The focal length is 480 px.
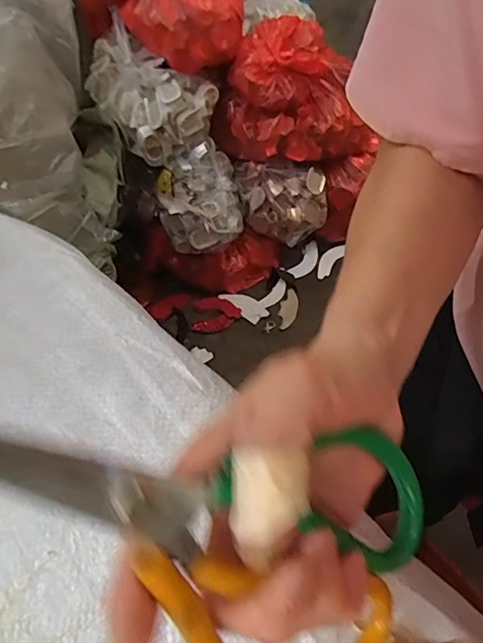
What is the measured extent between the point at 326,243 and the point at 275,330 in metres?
0.275

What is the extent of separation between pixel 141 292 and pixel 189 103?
406 millimetres

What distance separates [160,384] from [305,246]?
96.5 cm

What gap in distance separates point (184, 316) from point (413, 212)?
0.924 meters

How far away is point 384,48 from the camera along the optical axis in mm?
247

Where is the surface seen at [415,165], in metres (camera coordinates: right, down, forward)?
(0.098, -0.085, 0.258)

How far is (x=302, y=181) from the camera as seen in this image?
41.83 inches

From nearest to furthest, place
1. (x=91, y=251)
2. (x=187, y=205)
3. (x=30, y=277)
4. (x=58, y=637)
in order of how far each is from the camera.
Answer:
(x=58, y=637)
(x=30, y=277)
(x=91, y=251)
(x=187, y=205)

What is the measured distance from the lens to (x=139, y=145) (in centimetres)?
97.8

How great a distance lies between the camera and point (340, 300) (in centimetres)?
22.9

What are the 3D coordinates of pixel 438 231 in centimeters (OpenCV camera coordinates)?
(10.8, -4.8, 24.8)

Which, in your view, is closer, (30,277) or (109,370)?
(109,370)

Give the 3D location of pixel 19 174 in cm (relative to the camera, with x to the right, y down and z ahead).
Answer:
(-33.1, -22.5, 83.9)

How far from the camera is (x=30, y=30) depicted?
2.711 feet

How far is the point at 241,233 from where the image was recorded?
1109 millimetres

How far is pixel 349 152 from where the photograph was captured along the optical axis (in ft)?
3.544

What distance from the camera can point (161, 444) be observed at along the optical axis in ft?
0.866

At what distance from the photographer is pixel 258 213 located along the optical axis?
3.512 feet

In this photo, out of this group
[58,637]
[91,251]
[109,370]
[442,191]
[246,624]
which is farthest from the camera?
[91,251]

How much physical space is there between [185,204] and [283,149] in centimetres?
24.3

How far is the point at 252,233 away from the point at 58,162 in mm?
419

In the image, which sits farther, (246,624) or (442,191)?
(442,191)

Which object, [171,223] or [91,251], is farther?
[171,223]
